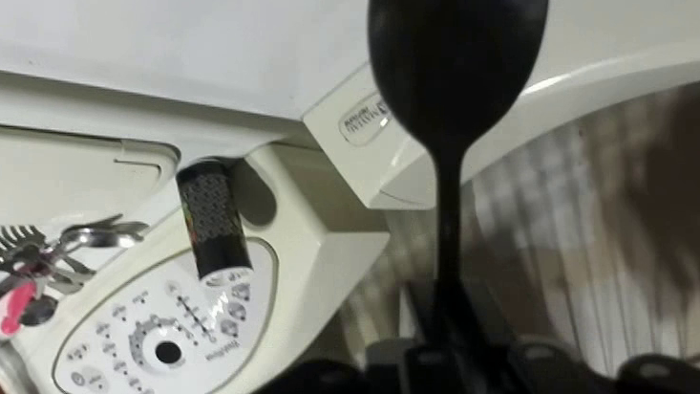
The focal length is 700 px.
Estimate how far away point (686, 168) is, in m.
0.684
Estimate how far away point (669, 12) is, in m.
0.386
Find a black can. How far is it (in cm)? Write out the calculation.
Position in the image: (206, 186)
Opposite edges: (199, 161), (228, 284)
Span in pixels = sqrt((228 - 199)^2 + (284 - 161)^2) = 126 px
True span: about 9.7 cm
Distance = focal length * true span / span in pixels = 700 * 9.7 / 126 = 53.9 cm
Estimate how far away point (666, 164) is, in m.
0.696
